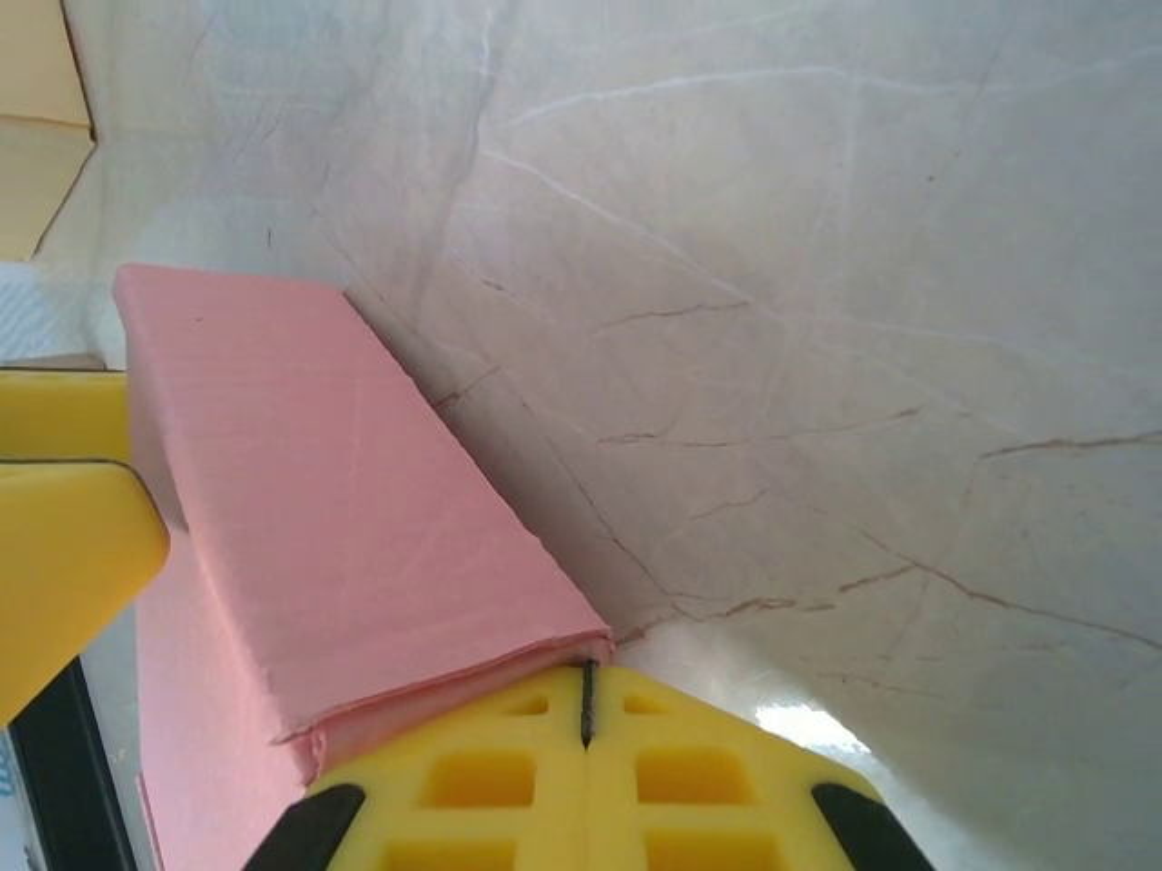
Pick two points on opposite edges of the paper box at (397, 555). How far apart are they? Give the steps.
Actual size ≈ 5.4 cm
Endpoints: (165, 568), (542, 547)
Size in pixels = √((542 - 165)² + (568 - 547)²) = 378 px
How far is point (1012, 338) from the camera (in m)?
0.069
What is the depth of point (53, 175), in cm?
26.3
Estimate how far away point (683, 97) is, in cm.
8.8
